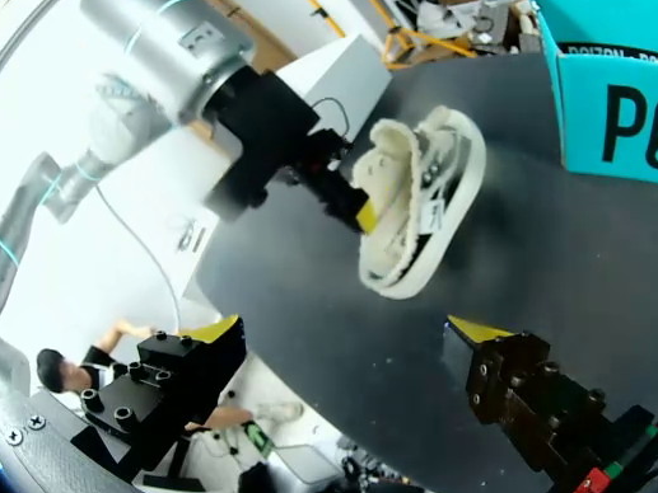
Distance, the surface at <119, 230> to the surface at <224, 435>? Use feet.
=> 4.6ft
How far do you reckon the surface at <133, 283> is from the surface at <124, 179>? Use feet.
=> 2.0ft
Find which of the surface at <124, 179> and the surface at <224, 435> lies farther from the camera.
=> the surface at <224, 435>
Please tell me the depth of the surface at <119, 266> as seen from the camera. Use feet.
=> 4.0ft
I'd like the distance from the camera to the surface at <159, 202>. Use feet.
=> 4.3ft
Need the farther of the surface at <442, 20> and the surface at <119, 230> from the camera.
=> the surface at <442, 20>
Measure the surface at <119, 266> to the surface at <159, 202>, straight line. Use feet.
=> 1.5ft
